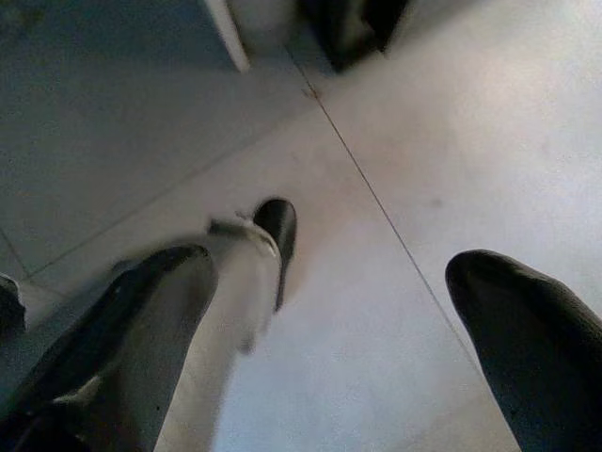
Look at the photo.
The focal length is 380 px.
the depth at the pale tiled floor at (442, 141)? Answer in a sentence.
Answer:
The camera is separated from the pale tiled floor at (442, 141) by 60.6 centimetres.
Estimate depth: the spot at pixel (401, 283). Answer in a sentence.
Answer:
The camera depth at the spot at pixel (401, 283) is 61.8 centimetres.
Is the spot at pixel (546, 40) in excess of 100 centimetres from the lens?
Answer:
No
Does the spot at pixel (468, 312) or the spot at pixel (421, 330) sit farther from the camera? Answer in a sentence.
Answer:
Of the spot at pixel (468, 312) and the spot at pixel (421, 330), the camera is farther from the spot at pixel (421, 330).
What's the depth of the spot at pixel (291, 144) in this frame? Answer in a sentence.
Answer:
The range from the camera to the spot at pixel (291, 144) is 61.7 centimetres.
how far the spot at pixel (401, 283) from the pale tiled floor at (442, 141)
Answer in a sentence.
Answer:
The direct distance between the spot at pixel (401, 283) and the pale tiled floor at (442, 141) works out to 23.7 centimetres.
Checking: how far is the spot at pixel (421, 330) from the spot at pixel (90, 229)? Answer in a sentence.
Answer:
A straight line from the spot at pixel (421, 330) to the spot at pixel (90, 229) would be 57.2 centimetres long.
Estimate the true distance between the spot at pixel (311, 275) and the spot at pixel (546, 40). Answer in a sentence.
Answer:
The real-world distance between the spot at pixel (311, 275) and the spot at pixel (546, 40) is approximately 52.5 centimetres.
